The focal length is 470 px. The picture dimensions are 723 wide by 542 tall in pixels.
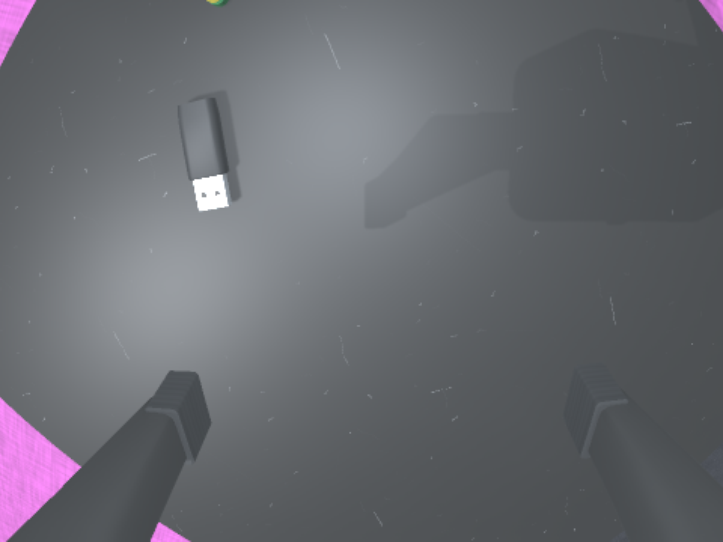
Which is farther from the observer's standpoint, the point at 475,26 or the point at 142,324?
the point at 142,324

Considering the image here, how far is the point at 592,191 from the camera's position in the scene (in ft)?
0.540

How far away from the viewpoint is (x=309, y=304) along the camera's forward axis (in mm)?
182

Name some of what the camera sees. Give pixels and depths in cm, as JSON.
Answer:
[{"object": "plug", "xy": [205, 152], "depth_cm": 15.6}]

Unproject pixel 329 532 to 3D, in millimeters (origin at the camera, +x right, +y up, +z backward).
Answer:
(-17, -137, -221)

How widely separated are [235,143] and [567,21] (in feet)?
0.430

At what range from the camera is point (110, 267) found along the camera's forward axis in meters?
0.180

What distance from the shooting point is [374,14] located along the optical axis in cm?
14.8

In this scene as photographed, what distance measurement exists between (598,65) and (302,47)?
110 mm

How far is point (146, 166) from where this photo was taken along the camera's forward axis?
6.56 inches

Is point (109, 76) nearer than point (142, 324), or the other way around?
point (109, 76)

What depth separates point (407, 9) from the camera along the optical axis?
14.7cm

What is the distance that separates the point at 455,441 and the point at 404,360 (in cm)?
5.0

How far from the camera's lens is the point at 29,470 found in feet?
0.739

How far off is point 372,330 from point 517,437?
3.42 inches

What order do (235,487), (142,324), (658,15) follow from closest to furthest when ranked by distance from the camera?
(658,15) → (142,324) → (235,487)

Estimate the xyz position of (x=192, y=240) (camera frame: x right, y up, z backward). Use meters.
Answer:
(-0.066, 0.012, -0.175)

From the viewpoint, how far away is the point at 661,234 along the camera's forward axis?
168 mm
